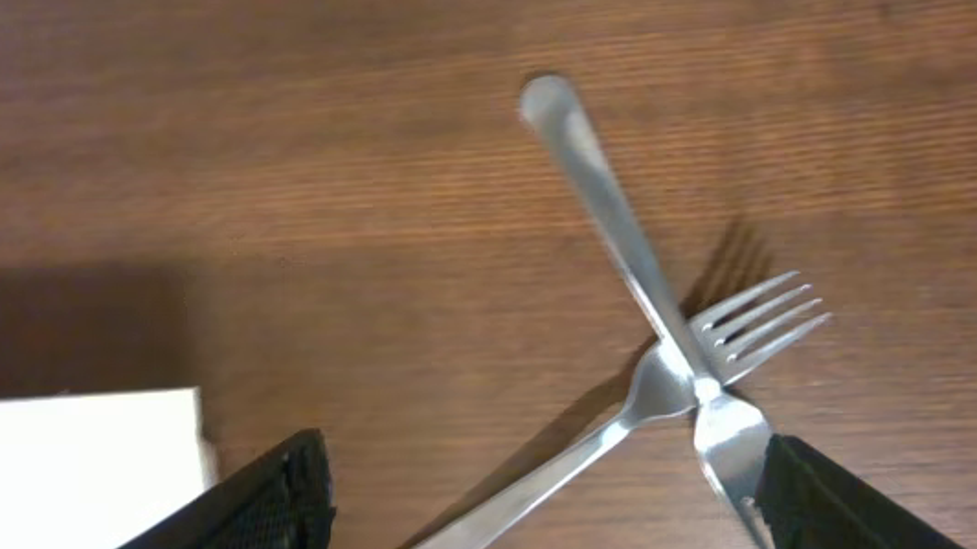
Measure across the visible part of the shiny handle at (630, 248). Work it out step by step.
Physical size: about 12.6 cm
Edge pixels: (534, 79), (713, 393)
Apparent size = sqrt((713 - 534)^2 + (393 - 79)^2) = 361 px
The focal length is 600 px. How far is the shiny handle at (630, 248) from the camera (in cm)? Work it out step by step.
Distance from the camera = focal length * physical size / apparent size = 600 * 12.6 / 361 = 20.9 cm
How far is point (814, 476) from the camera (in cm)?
7.7
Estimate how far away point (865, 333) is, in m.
0.204
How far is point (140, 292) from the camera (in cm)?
21.5
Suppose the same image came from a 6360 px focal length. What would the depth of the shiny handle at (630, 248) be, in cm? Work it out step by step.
Distance from the camera = focal length * physical size / apparent size = 6360 * 12.6 / 361 = 222.0 cm
